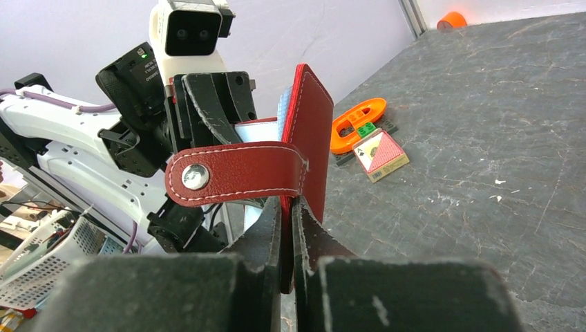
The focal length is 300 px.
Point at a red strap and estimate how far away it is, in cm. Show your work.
Location: (259, 169)
Opposite edges: (234, 144), (239, 199)
Span in the image = √((239 − 234)² + (199 − 144)²) = 55 px
Physical span ≈ 2.1 cm
Depth = focal length × physical span / span in the image = 300 × 2.1 / 55 = 11.5 cm
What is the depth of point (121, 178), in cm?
48.0
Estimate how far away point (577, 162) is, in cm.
30.7
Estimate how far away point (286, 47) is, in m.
0.777
